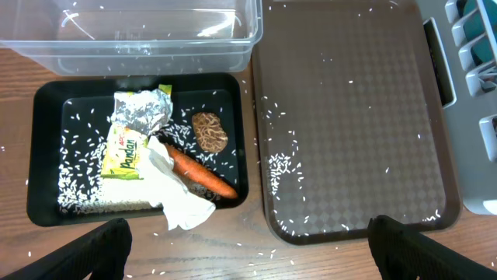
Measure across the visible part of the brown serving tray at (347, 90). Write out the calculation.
True size ≈ 29.9 cm
Edge pixels: (258, 125), (440, 105)
Size in the image = √((440 - 258)² + (125 - 105)²) = 183 px
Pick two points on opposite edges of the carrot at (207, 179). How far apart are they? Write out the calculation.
True size ≈ 9.8 cm
Edge pixels: (174, 159), (236, 197)
Size in the image = √((236 - 174)² + (197 - 159)²) = 73 px
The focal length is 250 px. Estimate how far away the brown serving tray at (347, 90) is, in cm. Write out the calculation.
Depth = focal length · true size / size in the image = 250 · 29.9 / 183 = 40.8 cm
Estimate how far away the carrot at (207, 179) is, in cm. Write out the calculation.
Depth = focal length · true size / size in the image = 250 · 9.8 / 73 = 33.6 cm
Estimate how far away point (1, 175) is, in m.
0.344
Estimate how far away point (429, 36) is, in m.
0.421
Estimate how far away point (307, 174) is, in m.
0.375
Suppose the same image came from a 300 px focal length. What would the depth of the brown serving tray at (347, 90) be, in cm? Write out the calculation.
Depth = focal length · true size / size in the image = 300 · 29.9 / 183 = 49.0 cm
